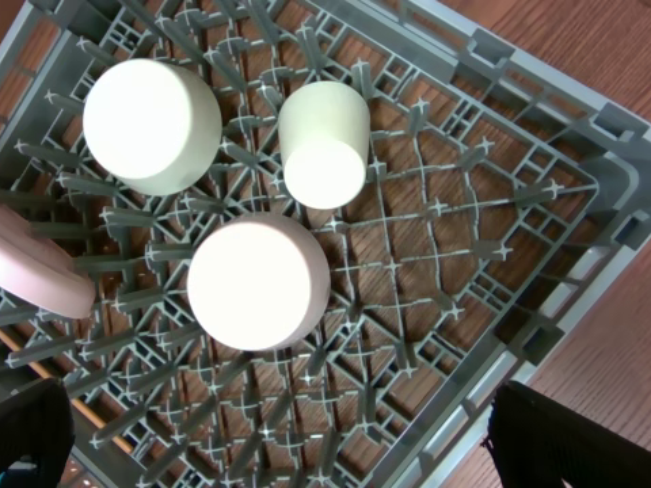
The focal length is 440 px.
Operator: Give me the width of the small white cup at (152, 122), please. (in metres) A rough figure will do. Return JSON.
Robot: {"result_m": 0.11}
